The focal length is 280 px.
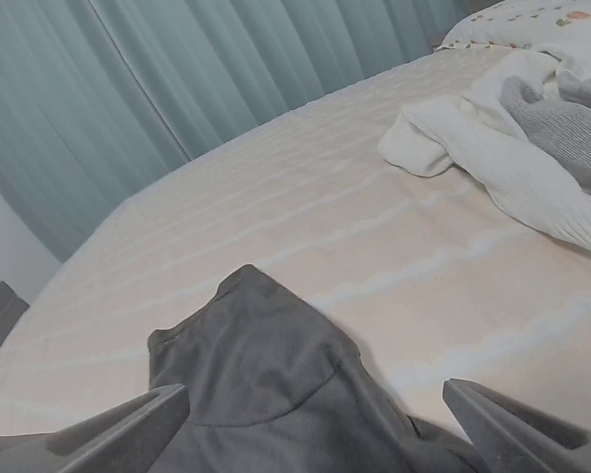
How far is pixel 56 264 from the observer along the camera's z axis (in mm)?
1896

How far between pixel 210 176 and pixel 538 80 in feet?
2.233

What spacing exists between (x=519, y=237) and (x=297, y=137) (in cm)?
51.7

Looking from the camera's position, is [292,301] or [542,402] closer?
[542,402]

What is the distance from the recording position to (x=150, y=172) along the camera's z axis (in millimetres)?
1486

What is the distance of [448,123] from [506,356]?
0.201 m

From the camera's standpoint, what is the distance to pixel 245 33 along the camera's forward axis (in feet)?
3.574

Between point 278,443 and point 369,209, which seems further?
point 369,209

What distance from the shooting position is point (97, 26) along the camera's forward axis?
3.366ft

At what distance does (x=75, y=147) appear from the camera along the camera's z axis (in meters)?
1.389

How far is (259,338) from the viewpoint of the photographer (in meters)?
0.193

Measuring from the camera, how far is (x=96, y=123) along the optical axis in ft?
4.318

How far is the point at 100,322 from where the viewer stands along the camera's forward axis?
0.368 metres

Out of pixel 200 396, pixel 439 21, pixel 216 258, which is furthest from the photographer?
pixel 439 21

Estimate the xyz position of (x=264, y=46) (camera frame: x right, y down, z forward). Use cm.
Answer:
(-14.4, -85.5, 112.2)

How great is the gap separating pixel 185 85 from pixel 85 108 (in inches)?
25.04

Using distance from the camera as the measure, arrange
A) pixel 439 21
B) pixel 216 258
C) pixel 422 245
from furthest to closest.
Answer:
pixel 439 21
pixel 216 258
pixel 422 245

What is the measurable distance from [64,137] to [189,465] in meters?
1.945

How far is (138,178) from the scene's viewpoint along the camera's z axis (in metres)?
1.505

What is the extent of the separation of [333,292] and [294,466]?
0.126 m

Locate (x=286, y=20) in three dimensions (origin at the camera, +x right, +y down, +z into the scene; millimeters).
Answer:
(-46, -951, 1058)

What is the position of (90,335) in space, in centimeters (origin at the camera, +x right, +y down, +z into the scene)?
(-31.1, 14.5, 35.1)

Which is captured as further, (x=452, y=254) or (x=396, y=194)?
(x=396, y=194)
